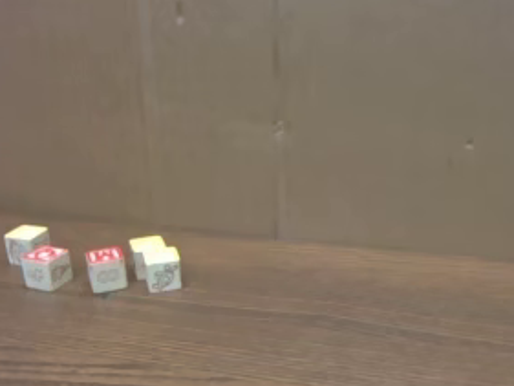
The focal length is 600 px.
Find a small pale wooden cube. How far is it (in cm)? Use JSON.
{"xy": [48, 260], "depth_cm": 52.8}
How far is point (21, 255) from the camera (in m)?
0.570
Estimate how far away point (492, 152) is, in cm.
57.4
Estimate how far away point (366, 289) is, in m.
0.552
